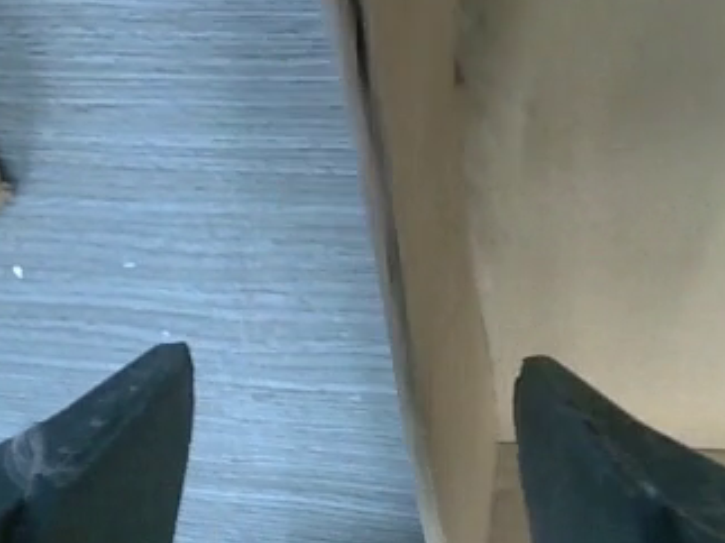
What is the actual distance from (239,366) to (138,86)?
0.084 metres

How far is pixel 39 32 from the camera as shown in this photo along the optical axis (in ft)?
0.795

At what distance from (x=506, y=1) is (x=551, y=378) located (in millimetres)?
112

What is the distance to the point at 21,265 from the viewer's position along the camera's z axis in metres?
0.260

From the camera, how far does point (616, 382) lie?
226 mm

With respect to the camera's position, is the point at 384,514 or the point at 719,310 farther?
the point at 384,514

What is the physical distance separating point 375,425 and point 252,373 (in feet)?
0.126

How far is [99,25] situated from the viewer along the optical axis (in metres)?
0.238

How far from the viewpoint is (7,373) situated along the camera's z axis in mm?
270

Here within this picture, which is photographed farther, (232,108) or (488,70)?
(232,108)

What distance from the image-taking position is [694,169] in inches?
8.24

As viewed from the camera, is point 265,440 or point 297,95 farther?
point 265,440

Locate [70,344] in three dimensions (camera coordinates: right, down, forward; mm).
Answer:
(-88, 22, 263)

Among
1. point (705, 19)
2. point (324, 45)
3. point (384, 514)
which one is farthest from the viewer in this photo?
point (384, 514)

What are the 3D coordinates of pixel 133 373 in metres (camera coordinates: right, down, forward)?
(-0.034, 0.015, 0.131)

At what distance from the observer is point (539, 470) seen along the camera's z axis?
12.8 cm

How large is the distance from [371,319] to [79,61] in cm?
10.8

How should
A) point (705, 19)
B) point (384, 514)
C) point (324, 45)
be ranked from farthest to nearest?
point (384, 514)
point (324, 45)
point (705, 19)

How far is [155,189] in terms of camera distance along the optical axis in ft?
0.807

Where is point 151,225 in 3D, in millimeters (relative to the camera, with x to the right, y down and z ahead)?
(-60, -13, 249)

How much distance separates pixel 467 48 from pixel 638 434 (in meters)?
0.130

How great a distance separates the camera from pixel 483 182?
22.0 cm

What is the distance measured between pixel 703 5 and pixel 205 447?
0.590ft
